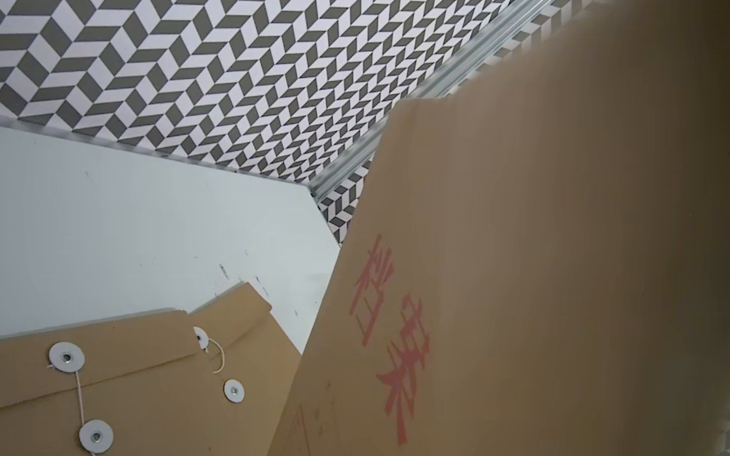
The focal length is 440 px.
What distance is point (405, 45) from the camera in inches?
27.40

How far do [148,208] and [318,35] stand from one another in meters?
0.29

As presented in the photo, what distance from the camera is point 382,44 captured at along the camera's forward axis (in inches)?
26.12

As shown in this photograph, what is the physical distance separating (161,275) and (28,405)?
0.584ft

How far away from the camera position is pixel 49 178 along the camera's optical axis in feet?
1.49

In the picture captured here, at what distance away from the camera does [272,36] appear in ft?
1.82

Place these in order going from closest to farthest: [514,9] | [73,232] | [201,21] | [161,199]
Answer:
1. [73,232]
2. [201,21]
3. [161,199]
4. [514,9]

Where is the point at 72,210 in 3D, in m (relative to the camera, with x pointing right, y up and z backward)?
(-0.279, 0.013, -0.459)

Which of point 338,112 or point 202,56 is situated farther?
point 338,112

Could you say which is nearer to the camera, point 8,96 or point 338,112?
point 8,96

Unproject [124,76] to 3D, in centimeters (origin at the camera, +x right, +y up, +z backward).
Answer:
(-24.9, 14.7, -50.3)

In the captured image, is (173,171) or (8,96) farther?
(173,171)

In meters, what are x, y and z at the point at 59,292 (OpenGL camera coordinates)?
(-0.260, -0.054, -0.406)

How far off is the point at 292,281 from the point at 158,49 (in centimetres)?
32.7

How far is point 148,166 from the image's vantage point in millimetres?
563

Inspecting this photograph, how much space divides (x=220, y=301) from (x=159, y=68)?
25.2 centimetres

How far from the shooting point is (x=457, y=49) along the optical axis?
0.78 metres

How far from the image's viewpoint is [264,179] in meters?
0.76

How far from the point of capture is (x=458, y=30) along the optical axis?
731 millimetres

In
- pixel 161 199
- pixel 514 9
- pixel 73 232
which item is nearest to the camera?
pixel 73 232

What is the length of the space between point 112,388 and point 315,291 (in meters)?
0.36

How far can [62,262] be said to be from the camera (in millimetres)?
425

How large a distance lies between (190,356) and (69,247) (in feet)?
0.48
